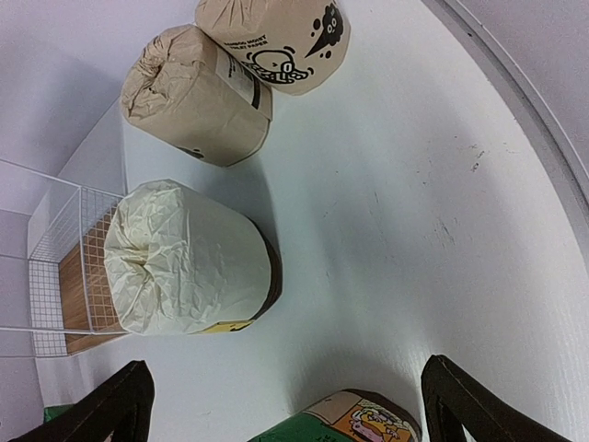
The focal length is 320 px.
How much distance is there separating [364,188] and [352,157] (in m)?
0.03

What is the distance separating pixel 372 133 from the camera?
256 mm

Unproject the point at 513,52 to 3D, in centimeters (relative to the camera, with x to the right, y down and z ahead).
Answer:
(19.9, -15.0, 20.3)

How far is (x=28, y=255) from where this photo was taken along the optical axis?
74.9cm

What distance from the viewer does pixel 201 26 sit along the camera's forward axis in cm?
22.2

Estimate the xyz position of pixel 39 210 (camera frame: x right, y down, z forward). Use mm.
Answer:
(-718, -32, 718)

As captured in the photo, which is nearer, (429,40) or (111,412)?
(111,412)

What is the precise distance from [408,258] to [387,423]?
0.398ft

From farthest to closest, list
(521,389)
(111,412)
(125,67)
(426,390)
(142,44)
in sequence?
(125,67), (142,44), (521,389), (426,390), (111,412)

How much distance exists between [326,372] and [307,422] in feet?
0.27

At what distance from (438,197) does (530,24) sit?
0.16 m

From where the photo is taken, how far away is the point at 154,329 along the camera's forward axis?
0.19 m

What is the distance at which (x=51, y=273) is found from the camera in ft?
1.94

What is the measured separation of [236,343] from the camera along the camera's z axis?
0.962 feet

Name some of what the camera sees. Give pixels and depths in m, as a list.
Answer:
- white roll (189, 259): 0.185 m

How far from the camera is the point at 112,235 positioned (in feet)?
0.74

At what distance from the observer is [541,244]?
0.17 meters

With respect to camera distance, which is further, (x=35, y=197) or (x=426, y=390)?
(x=35, y=197)
